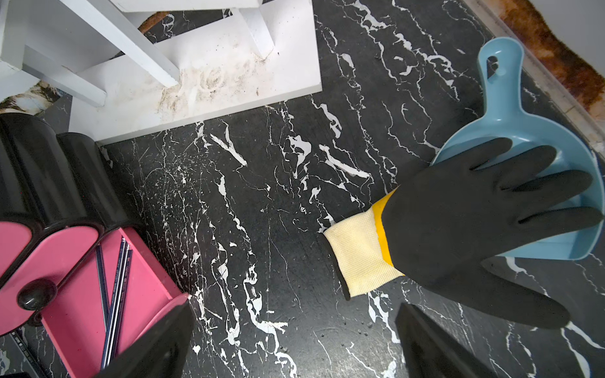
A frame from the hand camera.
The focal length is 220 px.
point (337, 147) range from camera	0.287 m
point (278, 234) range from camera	0.285 m
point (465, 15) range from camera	0.279 m
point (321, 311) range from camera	0.257 m
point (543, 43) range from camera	0.279 m
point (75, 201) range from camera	0.251 m
